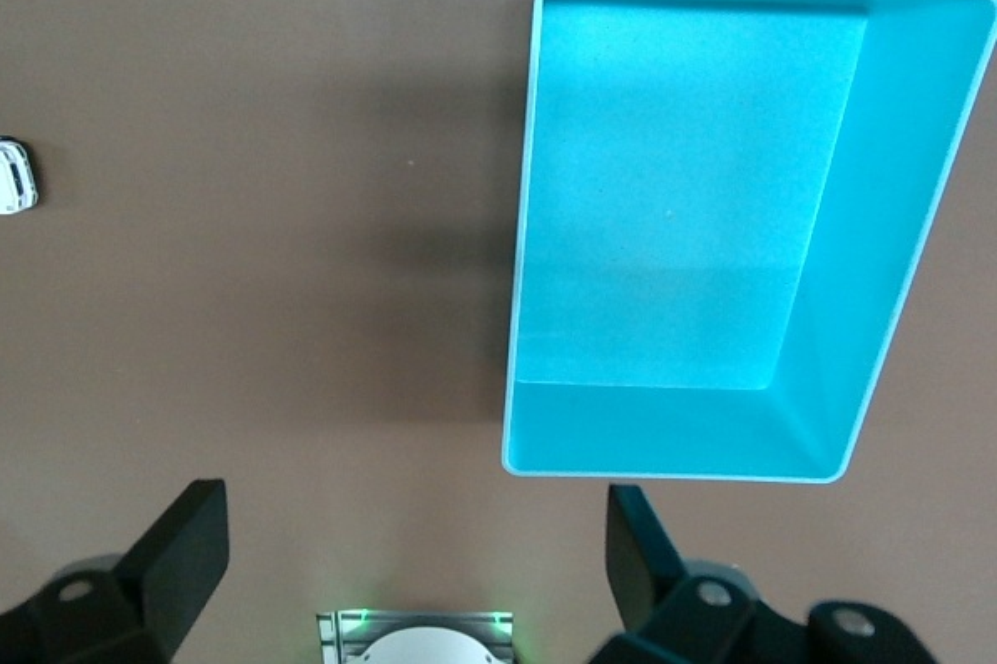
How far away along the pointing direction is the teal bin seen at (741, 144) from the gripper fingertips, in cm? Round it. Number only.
30
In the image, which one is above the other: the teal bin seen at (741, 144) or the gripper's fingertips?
the teal bin seen at (741, 144)
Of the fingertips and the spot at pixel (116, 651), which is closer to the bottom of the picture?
the spot at pixel (116, 651)
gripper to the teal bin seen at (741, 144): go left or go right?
right
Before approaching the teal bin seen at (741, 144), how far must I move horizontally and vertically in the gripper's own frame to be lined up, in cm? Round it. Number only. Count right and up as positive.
(21, 11)
